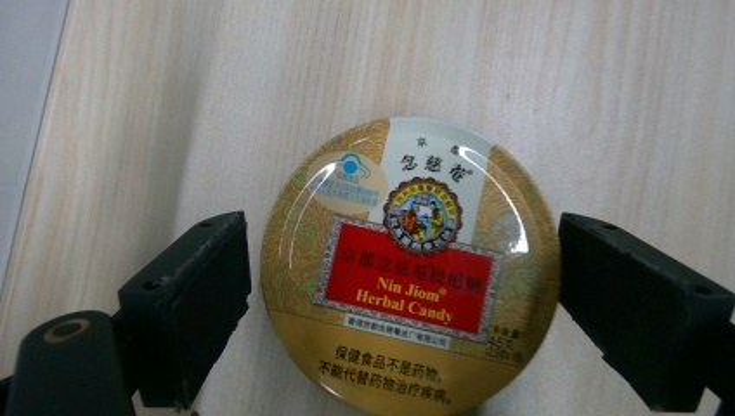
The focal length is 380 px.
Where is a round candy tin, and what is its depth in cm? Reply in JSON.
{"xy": [409, 262], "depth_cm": 8.7}
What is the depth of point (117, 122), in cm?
11.4
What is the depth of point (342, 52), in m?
0.115
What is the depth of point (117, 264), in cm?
11.1
